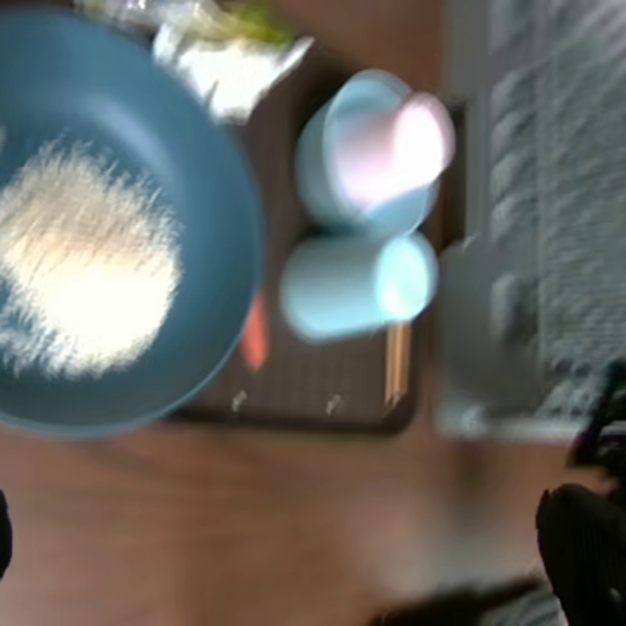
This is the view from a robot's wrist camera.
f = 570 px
In the end effector frame, the vertical misalignment between the approach axis and the dark-blue bowl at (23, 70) is 0.058 m up.
Ignoring sideways offset, the dark-blue bowl is ahead of the fingertips along the gripper's pointing direction by 0.243 m.
Measured against the claw, the dark-blue bowl lies left.
